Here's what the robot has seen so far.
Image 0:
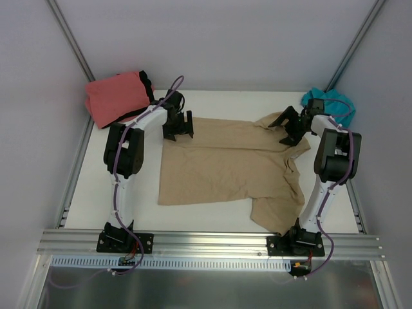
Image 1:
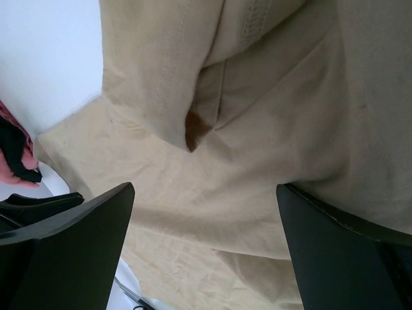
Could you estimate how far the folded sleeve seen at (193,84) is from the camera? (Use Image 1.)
4.8 inches
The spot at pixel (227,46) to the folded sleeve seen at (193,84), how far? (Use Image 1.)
1.0 inches
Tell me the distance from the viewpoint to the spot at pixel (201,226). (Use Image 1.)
9.0 inches
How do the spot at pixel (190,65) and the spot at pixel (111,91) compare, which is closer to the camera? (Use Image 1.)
The spot at pixel (190,65)
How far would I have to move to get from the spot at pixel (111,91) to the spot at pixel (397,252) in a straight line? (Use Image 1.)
6.3 inches
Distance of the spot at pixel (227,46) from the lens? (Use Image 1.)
4.3 inches
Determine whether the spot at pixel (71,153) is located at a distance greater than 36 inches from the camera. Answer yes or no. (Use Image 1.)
No
